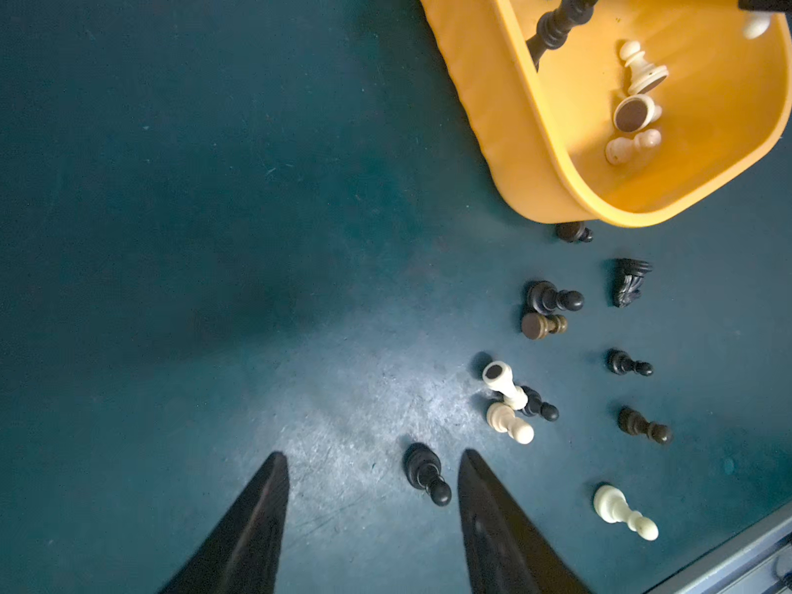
**Which side of the gripper, right or left, faces away from the black pawn at <621, 364> in the camera image?**
Left.

**Before grasping, the arm should get the black pawn at <621, 364> into the image centre. Should the camera yaw right or left?**
Right.

